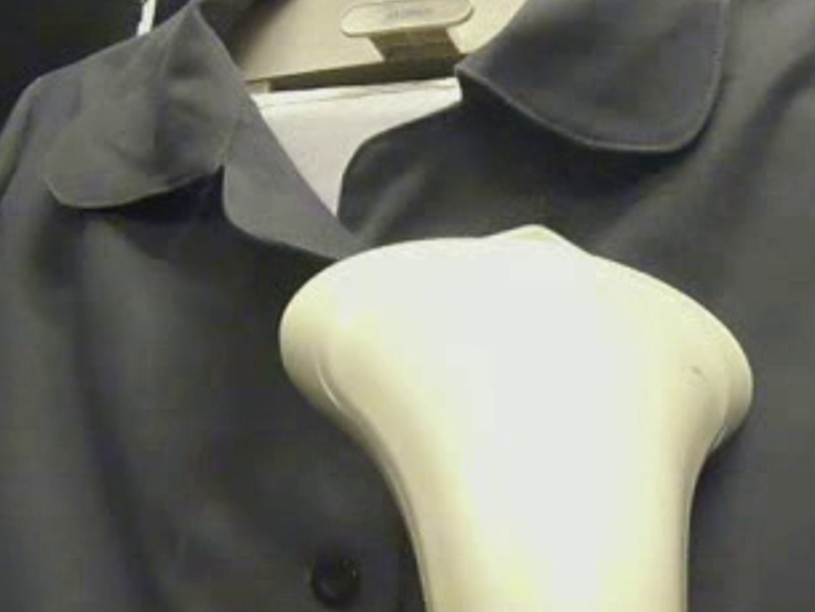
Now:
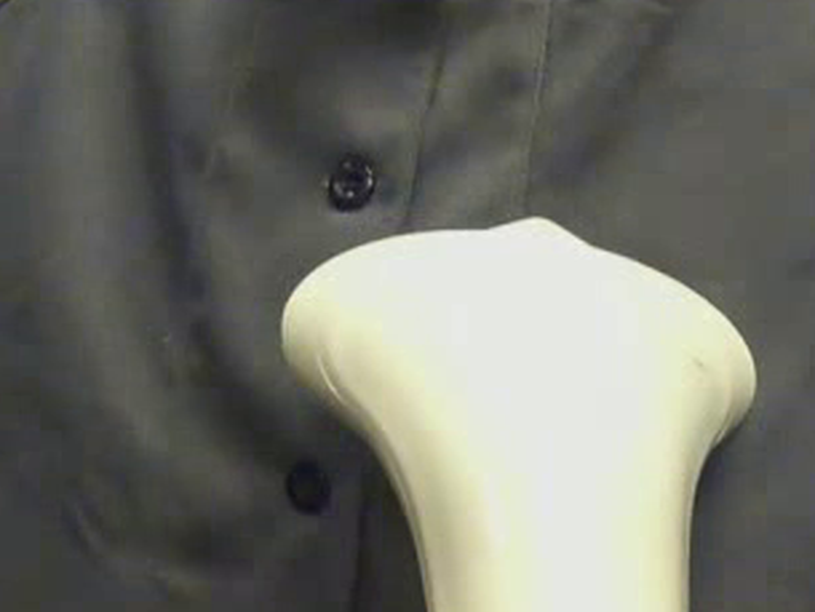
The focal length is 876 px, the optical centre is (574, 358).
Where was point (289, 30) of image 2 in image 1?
[246, 379]
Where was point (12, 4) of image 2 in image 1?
out of view
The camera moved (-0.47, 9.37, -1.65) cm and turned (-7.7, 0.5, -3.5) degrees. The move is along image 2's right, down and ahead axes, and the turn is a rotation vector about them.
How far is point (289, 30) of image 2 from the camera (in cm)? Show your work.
Same point in image 1: (246, 379)
Lens distortion: too large to triangulate
Depth by eye ≈ 26.4 cm
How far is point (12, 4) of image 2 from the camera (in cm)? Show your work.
Same point in image 1: out of view, so can't triangulate
Depth by eye ≈ 28.5 cm
